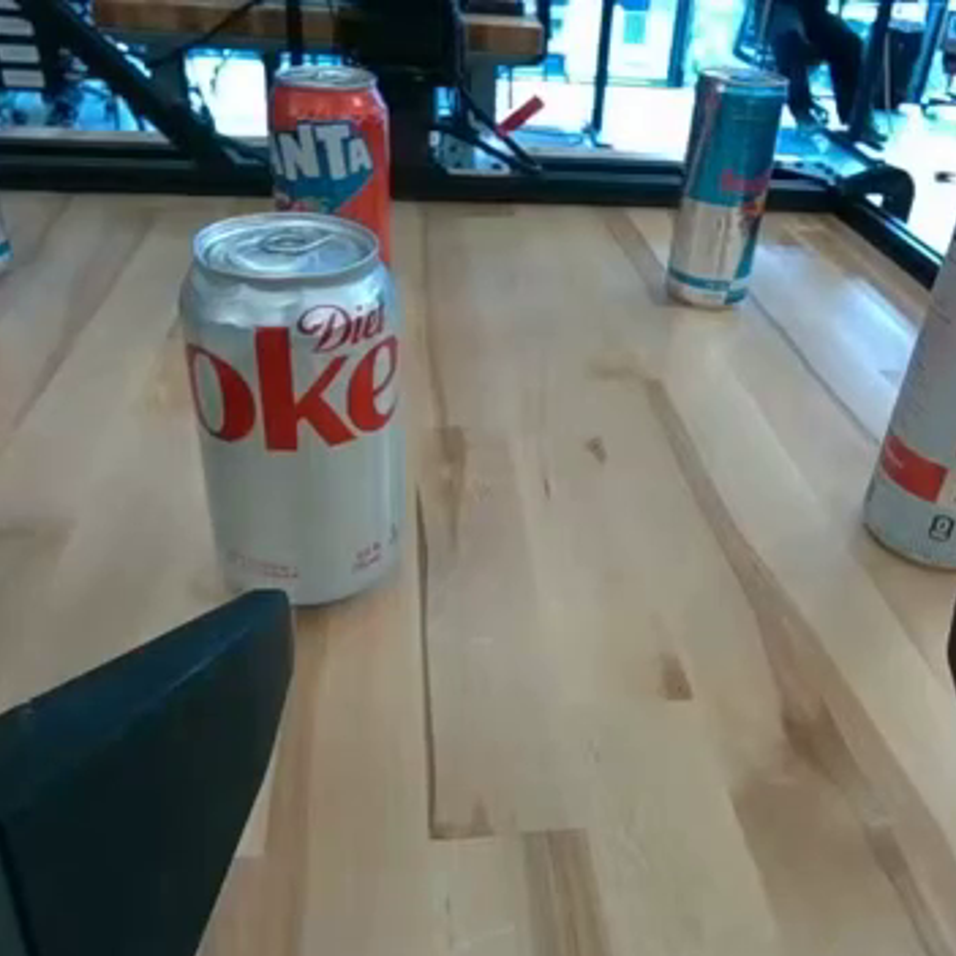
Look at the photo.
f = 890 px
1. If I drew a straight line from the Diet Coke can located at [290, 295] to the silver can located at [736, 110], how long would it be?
13.9 inches.
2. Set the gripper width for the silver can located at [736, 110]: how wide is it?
1.9 inches.
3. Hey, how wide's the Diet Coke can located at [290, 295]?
2.4 inches.
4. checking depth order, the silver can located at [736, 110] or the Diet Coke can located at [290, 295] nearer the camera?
The Diet Coke can.
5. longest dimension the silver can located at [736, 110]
5.4 inches.
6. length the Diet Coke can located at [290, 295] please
5.1 inches.
